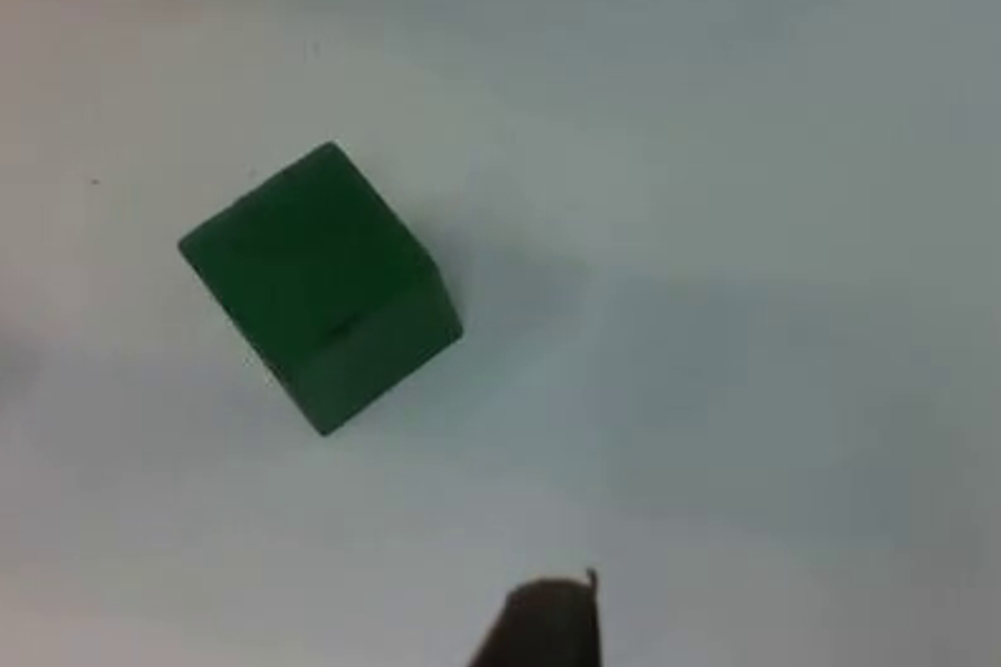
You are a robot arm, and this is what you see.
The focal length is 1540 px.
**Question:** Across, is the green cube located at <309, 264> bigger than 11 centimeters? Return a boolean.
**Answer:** false

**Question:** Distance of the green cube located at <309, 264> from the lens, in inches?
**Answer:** It's roughly 15.3 inches from the lens.

